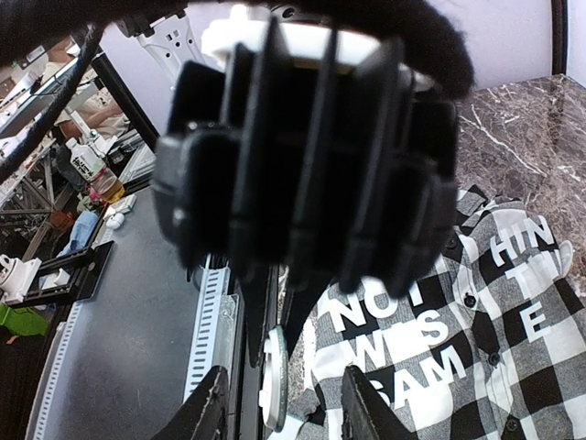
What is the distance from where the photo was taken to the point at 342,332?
0.29 meters

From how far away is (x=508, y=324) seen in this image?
0.803 feet

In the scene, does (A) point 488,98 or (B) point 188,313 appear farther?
(A) point 488,98

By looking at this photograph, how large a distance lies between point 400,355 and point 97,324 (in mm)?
528

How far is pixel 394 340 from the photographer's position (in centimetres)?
27.5

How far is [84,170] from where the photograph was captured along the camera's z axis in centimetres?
73.8

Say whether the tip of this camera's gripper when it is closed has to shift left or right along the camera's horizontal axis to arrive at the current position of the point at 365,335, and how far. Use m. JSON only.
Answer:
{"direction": "right", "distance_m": 0.078}

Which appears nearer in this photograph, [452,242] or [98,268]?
[452,242]

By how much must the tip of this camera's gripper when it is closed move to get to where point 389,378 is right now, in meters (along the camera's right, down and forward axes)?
(0.097, 0.093, 0.161)

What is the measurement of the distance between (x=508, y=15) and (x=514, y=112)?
23.9cm

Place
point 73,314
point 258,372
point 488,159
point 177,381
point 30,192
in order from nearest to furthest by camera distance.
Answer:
1. point 258,372
2. point 177,381
3. point 488,159
4. point 73,314
5. point 30,192

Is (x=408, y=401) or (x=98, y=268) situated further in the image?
(x=98, y=268)

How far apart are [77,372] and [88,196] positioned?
295.1cm

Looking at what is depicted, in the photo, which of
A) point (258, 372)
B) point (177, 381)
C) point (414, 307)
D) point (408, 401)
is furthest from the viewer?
point (177, 381)

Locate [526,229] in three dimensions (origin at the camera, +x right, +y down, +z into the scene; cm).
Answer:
(25.3, 0.9, 26.3)

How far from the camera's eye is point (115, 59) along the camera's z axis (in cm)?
55.4

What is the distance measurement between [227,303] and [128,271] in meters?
0.28

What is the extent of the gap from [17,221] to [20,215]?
3.07 inches

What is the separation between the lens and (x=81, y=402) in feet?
1.28

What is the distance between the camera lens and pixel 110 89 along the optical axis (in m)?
0.59

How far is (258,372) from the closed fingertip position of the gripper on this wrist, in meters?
0.27

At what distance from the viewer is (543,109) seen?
0.43 m

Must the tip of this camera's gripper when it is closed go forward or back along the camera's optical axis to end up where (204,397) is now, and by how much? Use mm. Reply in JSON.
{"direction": "back", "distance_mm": 22}

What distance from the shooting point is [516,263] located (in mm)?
262

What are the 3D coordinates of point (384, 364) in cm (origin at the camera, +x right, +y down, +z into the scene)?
(9.4, 13.5, 26.5)

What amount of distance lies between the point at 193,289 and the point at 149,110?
43.8cm

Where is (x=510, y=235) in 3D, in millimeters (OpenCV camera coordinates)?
(240, 15, 274)
